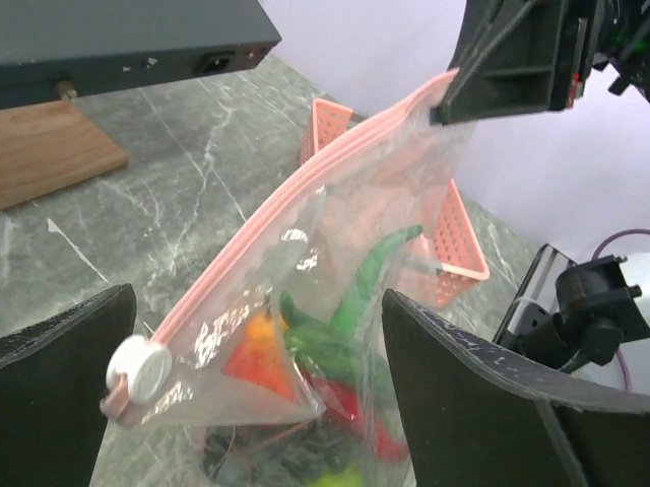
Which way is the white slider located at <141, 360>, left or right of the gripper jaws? left
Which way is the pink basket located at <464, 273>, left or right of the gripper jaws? right
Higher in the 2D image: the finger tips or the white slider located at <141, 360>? the finger tips
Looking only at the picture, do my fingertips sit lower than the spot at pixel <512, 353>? no
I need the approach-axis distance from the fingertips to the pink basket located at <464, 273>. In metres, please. roughly 0.200 m
